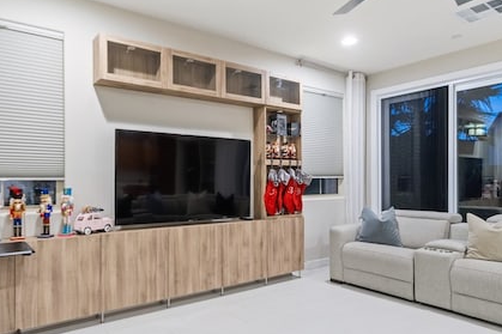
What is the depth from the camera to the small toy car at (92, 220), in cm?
322.9
